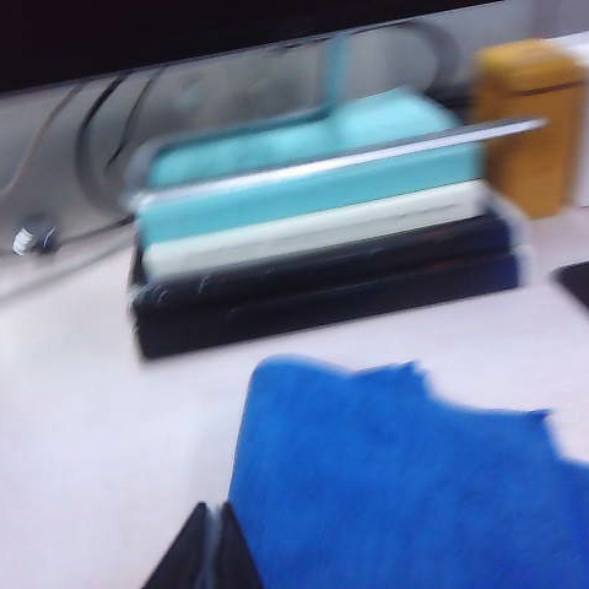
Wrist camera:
the blue rag at (365, 487) left-right relation to gripper:
Right
gripper approach distance the blue rag at (365, 487):
12.1 cm
